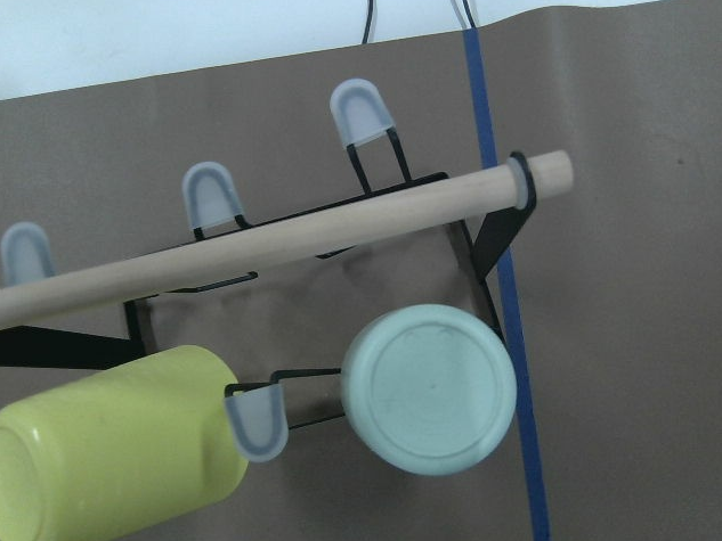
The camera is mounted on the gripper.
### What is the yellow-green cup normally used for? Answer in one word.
Drinking

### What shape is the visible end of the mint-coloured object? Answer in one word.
Circle

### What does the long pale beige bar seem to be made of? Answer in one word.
Wood

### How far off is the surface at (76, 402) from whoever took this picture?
Around 20 cm

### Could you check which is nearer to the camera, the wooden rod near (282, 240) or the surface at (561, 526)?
The wooden rod near (282, 240)

